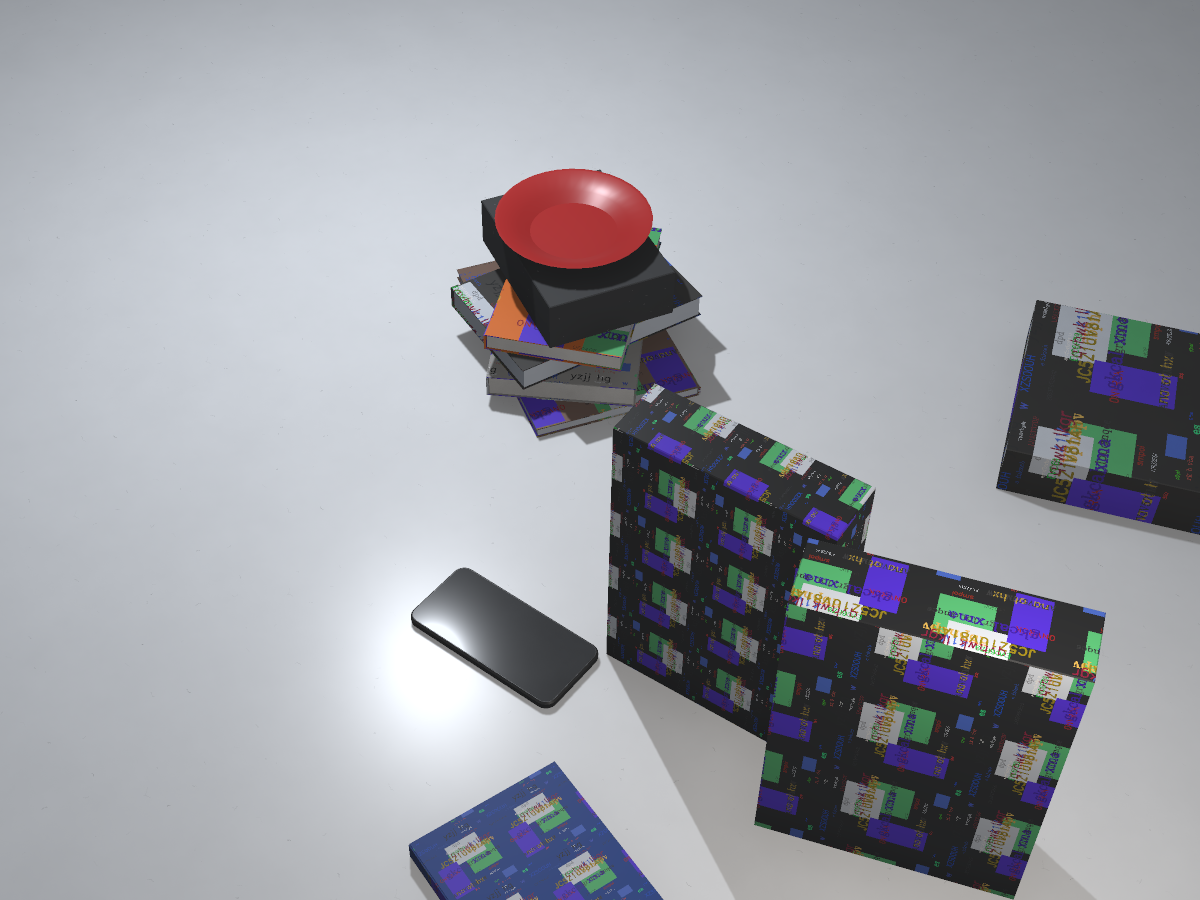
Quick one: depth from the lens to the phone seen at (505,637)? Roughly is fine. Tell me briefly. It's 1.4 meters away.
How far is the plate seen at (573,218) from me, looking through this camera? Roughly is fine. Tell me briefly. Its depth is about 1.6 meters.
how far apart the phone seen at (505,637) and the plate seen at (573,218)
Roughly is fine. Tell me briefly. 0.4 meters or so.
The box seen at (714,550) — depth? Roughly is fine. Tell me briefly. 1.2 meters.
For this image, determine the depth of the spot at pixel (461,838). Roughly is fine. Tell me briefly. It's roughly 1.3 meters from the lens.
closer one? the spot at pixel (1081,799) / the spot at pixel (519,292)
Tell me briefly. The spot at pixel (1081,799) is closest.
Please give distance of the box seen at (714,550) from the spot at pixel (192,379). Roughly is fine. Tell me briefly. I'd say 0.6 meters.
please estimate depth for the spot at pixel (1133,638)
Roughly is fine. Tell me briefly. It's 1.4 meters away.
